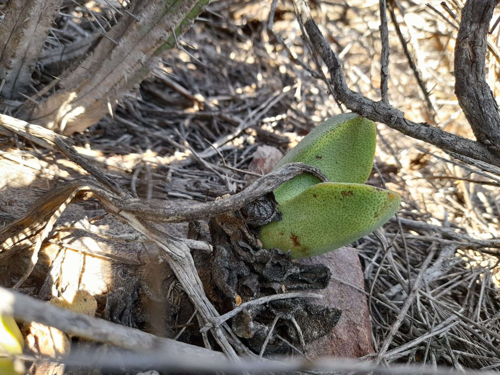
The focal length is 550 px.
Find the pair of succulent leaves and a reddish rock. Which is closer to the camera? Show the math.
Pair of succulent leaves: at (333, 197), depth ≈ 26.8 cm
Reddish rock: at (350, 306), depth ≈ 31.4 cm
Comparison: 26.8 < 31.4
Answer: pair of succulent leaves
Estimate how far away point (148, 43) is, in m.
0.332
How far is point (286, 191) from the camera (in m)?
0.305
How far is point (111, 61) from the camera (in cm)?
34.3
